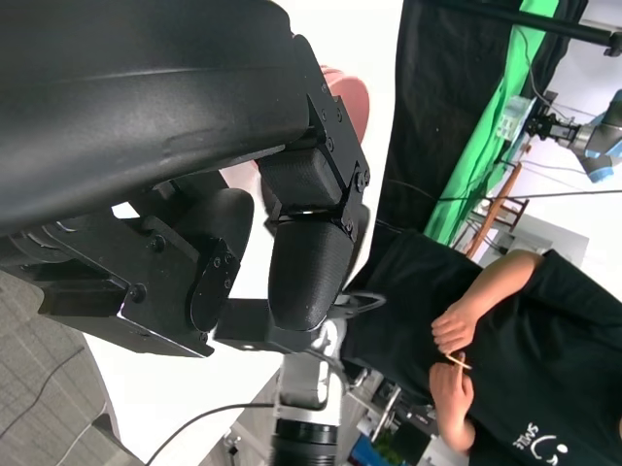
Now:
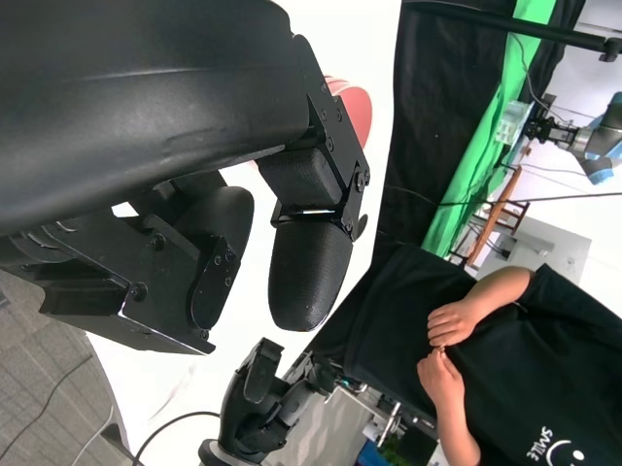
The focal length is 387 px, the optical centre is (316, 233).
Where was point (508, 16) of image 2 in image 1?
[514, 8]
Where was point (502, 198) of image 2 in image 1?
[502, 194]
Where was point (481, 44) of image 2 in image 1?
[485, 36]
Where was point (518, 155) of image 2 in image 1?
[518, 152]
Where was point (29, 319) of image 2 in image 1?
[23, 308]
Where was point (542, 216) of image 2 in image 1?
[541, 214]
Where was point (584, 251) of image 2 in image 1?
[581, 250]
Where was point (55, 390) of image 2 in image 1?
[49, 380]
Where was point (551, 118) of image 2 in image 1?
[553, 115]
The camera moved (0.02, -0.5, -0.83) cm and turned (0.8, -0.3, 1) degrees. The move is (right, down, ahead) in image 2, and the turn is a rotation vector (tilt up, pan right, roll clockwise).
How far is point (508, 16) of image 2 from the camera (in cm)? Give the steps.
In image 1: (514, 8)
Lens distortion: small
Without the rotation = (514, 8) rotated by (-0.8, 0.3, -1) degrees = (511, 11)
Shift in y = 11 - 16 = -5 px, too small to triangulate
Estimated depth ~ 71.4 cm
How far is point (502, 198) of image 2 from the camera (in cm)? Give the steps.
In image 1: (502, 194)
Lens distortion: small
Without the rotation = (502, 194) rotated by (-0.8, 0.3, -1) degrees = (504, 196)
Shift in x = 504 - 502 = 2 px, too small to triangulate
Estimated depth ~ 121.8 cm
